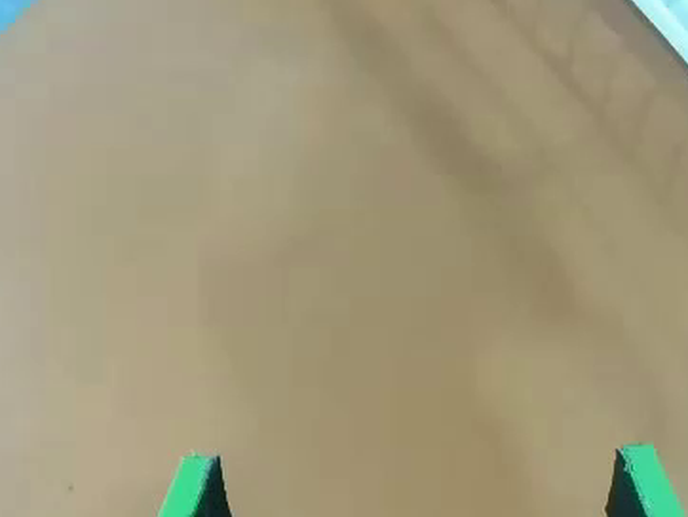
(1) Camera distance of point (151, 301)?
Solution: 32.3cm
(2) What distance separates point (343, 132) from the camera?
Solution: 31.3cm
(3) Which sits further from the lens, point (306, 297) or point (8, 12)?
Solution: Point (8, 12)
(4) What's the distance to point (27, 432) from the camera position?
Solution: 33.1cm
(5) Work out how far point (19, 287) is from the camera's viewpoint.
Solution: 34.3cm
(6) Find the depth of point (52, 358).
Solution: 33.2cm
